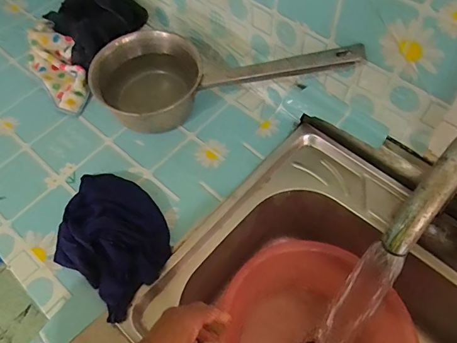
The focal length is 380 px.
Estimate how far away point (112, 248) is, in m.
0.522
